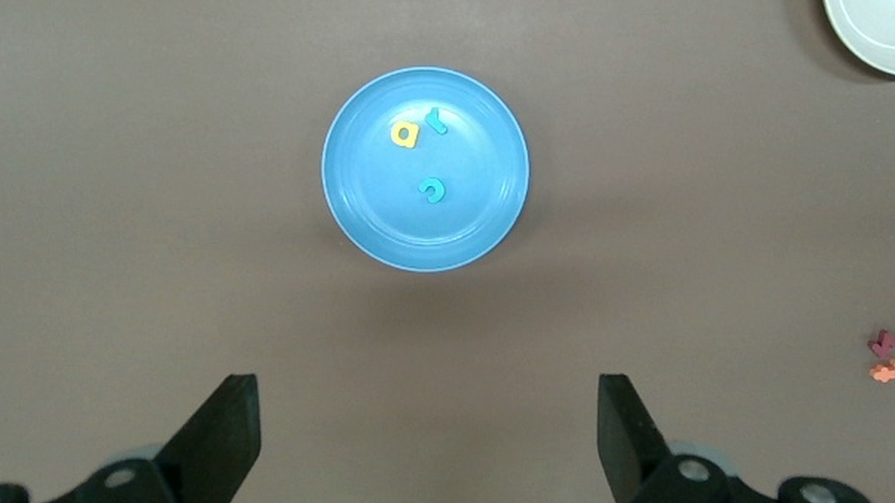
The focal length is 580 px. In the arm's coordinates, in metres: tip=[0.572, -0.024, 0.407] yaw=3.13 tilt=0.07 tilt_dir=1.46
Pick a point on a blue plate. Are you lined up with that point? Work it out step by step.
Blue plate: at (424, 170)
Going straight down, the gripper lands at: (459, 167)
Offset right in the picture ≈ -0.035 m
Offset up in the picture ≈ -0.001 m
Picture right, in the arm's axes = (cos(yaw), sin(yaw)) = (cos(3.13), sin(3.13)) = (-1.000, 0.012)
Picture up, in the arm's axes = (-sin(yaw), cos(yaw)) = (-0.012, -1.000)
Move = offset right × picture right + offset up × picture up = -0.035 × (-1.000, 0.012) + (-0.001) × (-0.012, -1.000) = (0.035, 0.001) m
Goal = tip + move = (0.572, -0.024) + (0.035, 0.001) = (0.607, -0.023) m
Distance to move = √(0.035² + 0.001²) = 0.035 m
Lined up (within 0.02 m)? 0.035 ≥ 0.02, so no
